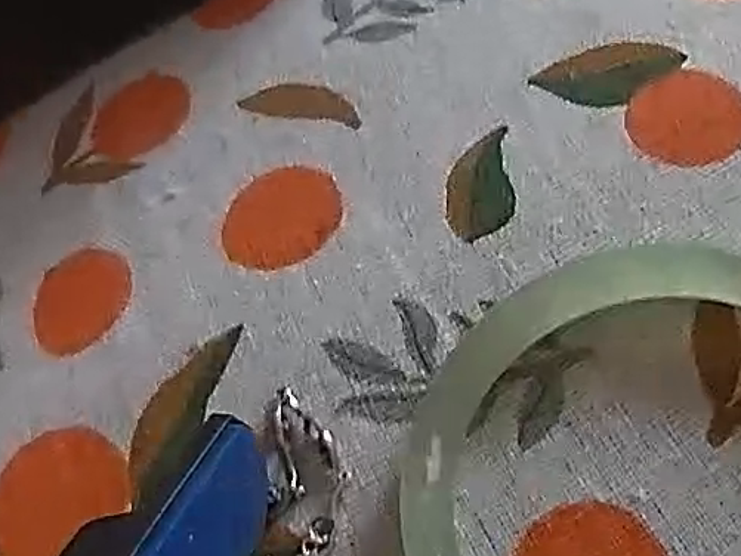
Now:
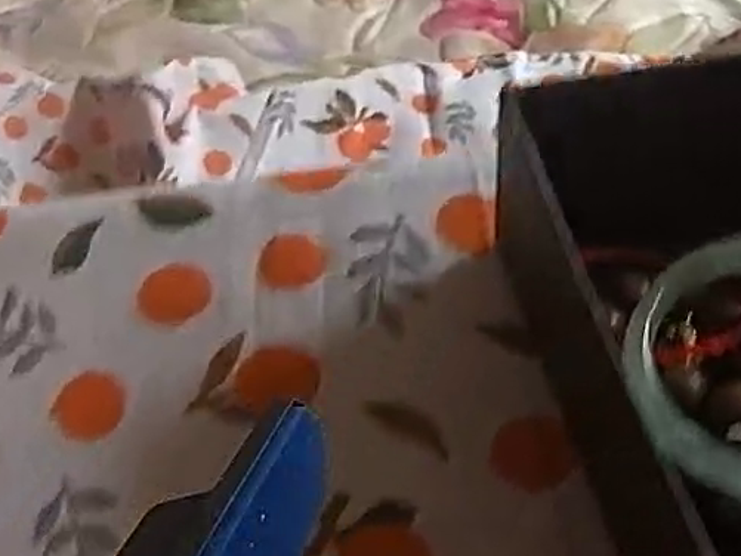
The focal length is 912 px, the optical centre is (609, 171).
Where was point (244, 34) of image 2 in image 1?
out of view
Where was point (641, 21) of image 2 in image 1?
out of view
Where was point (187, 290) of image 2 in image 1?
out of view
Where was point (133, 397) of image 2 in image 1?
out of view
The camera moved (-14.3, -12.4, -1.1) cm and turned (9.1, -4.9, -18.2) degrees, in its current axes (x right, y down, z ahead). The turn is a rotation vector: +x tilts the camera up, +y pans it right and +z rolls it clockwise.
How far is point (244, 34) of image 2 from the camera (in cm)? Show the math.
In image 1: out of view, so can't triangulate
Estimated depth ≈ 75.2 cm
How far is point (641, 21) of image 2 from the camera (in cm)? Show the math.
In image 1: out of view, so can't triangulate
Estimated depth ≈ 82.3 cm
